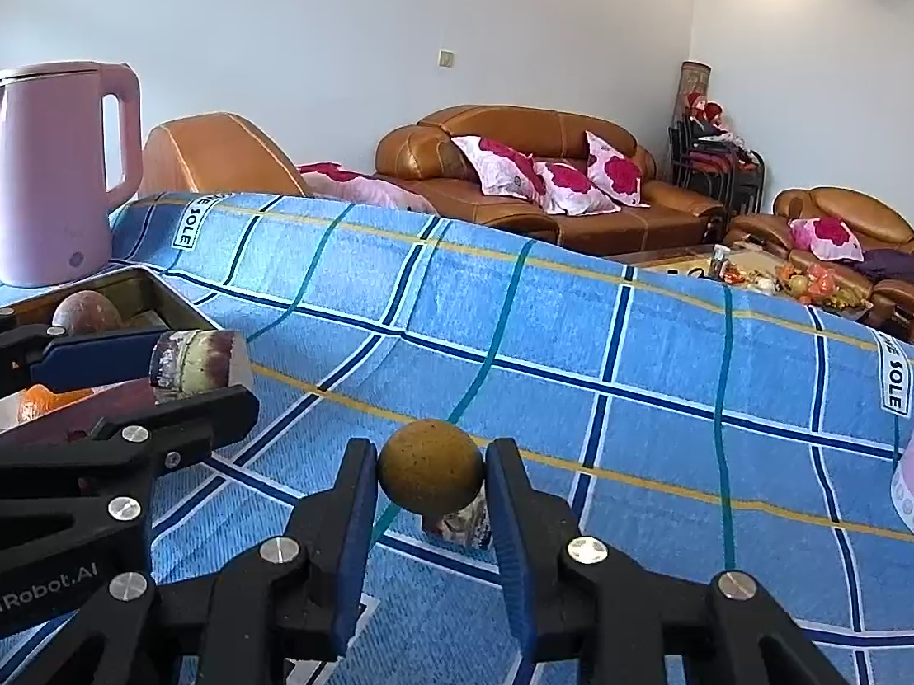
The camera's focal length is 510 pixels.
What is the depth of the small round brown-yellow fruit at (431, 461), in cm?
12.6
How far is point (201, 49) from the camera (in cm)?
187.0
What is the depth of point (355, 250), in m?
0.389
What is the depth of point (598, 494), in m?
0.225
